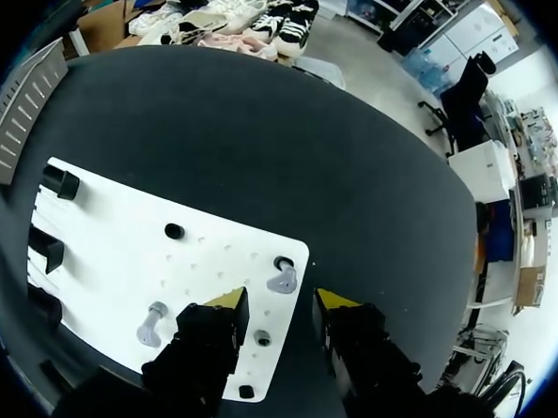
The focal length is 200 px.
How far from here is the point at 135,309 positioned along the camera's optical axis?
10.9cm

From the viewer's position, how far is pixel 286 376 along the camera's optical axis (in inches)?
5.22

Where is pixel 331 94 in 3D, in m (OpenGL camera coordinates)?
(0.059, 0.133, -0.195)

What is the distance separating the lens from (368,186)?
184 mm

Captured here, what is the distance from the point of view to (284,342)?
13.8 cm

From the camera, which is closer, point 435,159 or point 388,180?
point 388,180

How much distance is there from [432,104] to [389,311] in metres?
2.684

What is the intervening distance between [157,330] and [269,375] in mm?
99

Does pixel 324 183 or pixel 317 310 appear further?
pixel 324 183

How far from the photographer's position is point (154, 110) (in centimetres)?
14.5

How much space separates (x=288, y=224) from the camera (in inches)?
6.19

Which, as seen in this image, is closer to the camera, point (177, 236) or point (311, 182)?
point (177, 236)

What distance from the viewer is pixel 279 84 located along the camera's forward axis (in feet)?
0.593

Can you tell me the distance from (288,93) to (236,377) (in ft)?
0.889

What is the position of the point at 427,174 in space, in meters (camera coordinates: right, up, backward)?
(0.208, 0.051, -0.218)

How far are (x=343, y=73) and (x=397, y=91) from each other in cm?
67.0

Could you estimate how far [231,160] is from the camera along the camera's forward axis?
15.5cm

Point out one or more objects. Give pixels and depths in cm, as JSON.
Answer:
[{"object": "lavender earbud", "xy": [282, 280], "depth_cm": 10.9}]
